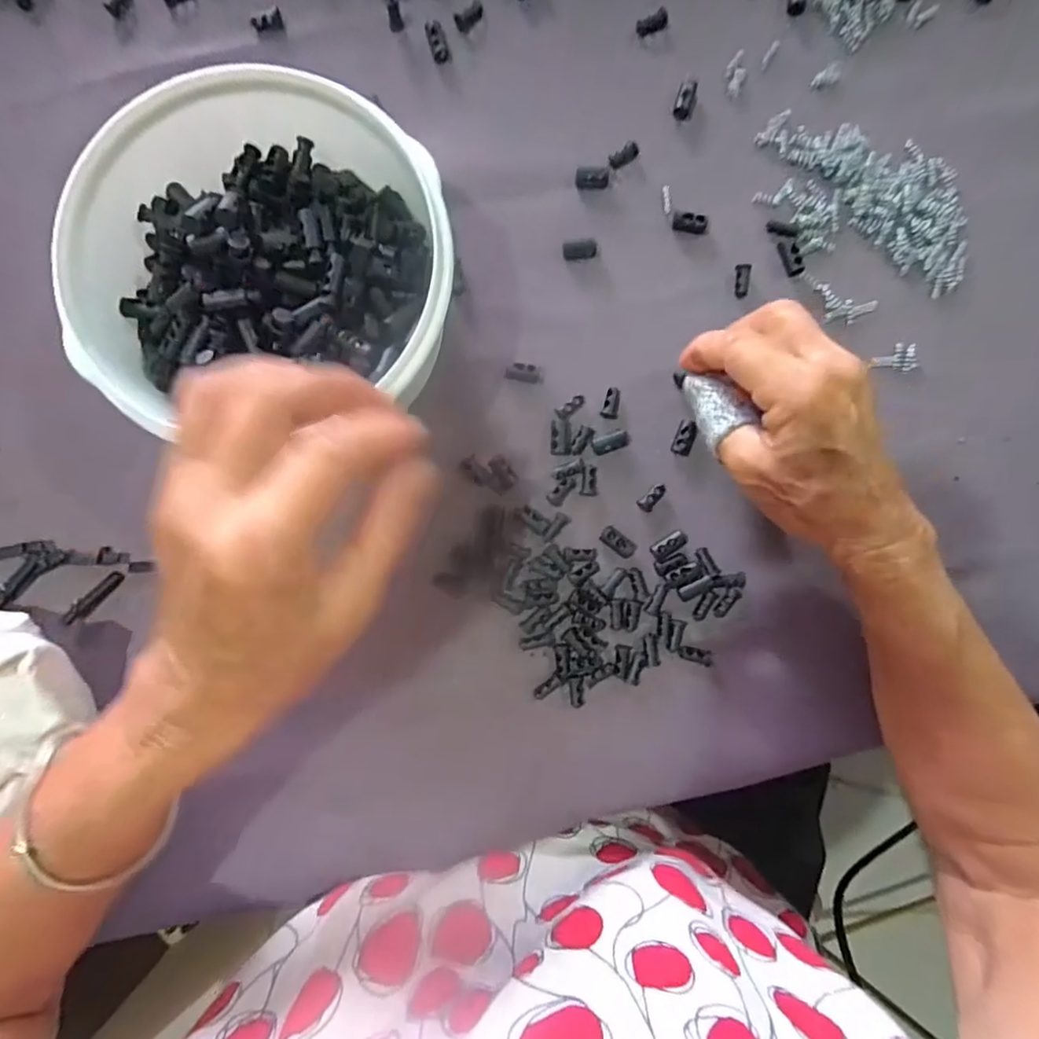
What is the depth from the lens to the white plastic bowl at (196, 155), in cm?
27.3
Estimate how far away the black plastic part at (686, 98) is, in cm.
31.3
